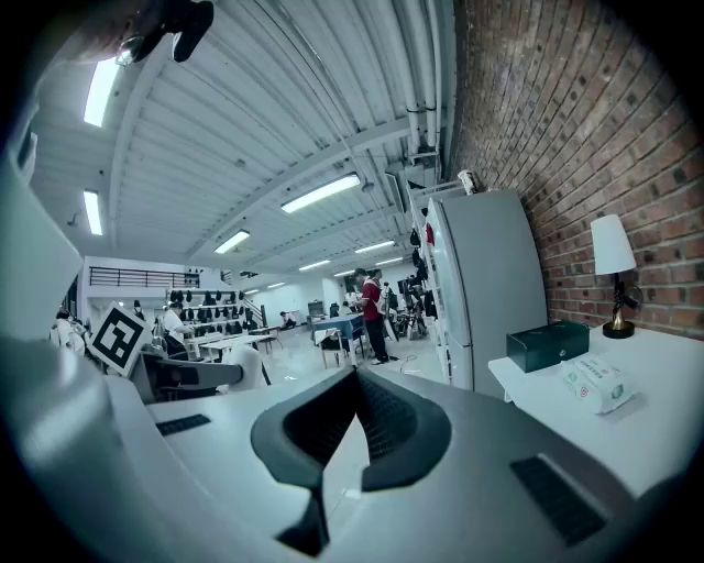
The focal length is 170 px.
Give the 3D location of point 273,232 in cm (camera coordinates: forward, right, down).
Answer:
(361.8, -192.7, -117.7)

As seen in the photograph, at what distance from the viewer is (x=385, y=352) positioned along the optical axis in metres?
2.472

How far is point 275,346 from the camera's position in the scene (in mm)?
4076

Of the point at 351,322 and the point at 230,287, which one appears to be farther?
the point at 230,287

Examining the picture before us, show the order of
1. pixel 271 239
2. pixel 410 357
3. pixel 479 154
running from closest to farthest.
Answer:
1. pixel 479 154
2. pixel 410 357
3. pixel 271 239

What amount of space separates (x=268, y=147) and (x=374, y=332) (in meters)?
2.959

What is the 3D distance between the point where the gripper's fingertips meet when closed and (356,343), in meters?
3.334

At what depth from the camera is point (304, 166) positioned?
194.8cm

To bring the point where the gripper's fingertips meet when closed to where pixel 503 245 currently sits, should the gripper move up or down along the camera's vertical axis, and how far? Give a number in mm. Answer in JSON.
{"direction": "up", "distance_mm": 253}

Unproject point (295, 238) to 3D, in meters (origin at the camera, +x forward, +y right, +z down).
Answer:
(4.181, -1.571, -1.170)

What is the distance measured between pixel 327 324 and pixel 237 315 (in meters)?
3.186

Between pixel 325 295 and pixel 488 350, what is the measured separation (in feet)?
11.947

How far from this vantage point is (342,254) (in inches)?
169.51

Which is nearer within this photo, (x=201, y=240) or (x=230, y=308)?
(x=201, y=240)

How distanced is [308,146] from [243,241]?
295.1 cm

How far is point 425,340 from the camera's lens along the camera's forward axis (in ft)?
10.023

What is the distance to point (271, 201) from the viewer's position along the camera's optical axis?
8.409 feet

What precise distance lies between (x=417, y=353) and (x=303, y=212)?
133.49 inches

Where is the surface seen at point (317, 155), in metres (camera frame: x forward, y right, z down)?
(1.870, -0.496, -1.690)

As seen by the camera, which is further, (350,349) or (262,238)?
(262,238)

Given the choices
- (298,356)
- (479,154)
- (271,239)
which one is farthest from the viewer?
(271,239)

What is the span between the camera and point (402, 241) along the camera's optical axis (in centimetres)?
402.9

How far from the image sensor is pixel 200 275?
351.8 centimetres

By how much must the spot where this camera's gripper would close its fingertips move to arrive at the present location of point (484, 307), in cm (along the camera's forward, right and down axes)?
(64.3, 70.3, 8.3)

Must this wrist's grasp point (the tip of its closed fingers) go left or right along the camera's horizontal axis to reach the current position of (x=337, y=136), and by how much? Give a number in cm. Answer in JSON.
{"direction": "left", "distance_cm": 21.1}

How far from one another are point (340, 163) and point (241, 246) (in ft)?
10.856

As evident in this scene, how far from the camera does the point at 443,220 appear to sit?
0.840 metres
